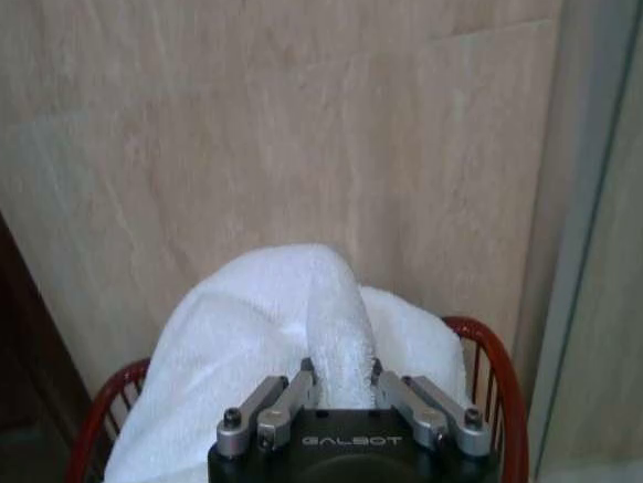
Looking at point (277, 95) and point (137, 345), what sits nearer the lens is point (277, 95).
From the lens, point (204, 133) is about 301 millimeters away.
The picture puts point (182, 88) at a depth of 287 millimeters.
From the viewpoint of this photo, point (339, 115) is 300 millimeters away.
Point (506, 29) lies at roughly 282 millimeters from the camera.
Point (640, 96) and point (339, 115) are 221 millimeters apart.
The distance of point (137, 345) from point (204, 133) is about 198 millimeters.
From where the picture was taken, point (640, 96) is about 260 millimeters away.
